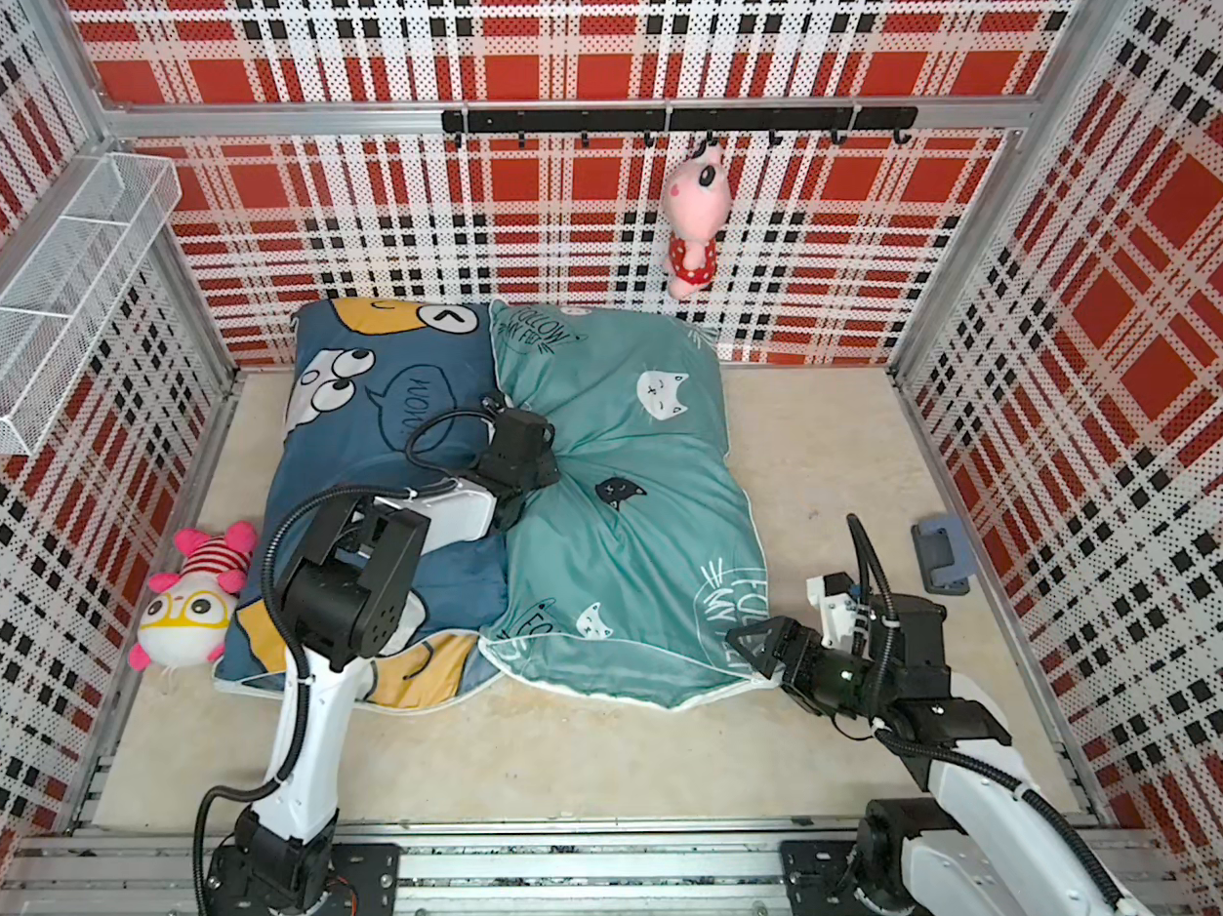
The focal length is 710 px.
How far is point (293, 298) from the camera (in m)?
1.177
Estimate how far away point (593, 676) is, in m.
0.892
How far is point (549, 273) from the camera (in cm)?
115.4
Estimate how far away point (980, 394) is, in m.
1.070
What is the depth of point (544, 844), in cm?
78.0
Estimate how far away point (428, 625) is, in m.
0.857
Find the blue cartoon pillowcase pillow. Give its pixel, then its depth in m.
(382, 392), 0.997 m
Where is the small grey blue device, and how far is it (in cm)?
(945, 558), 96.8 cm
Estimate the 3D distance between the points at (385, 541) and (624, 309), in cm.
74.3
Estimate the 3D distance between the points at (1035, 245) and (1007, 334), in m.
0.123
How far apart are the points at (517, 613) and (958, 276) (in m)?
0.836
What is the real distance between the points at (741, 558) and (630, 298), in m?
0.499
